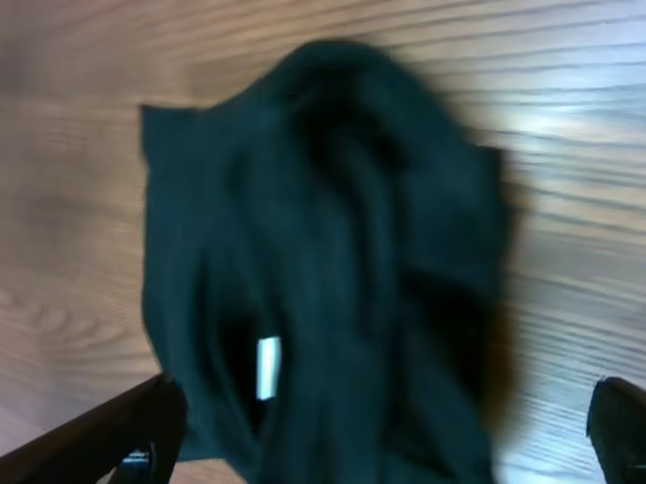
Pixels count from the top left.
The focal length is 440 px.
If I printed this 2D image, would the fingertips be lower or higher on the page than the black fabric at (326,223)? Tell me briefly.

In the 2D image, the fingertips appear lower than the black fabric at (326,223).

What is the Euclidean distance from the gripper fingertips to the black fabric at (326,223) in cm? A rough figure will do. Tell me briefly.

Distance is 11 centimeters.

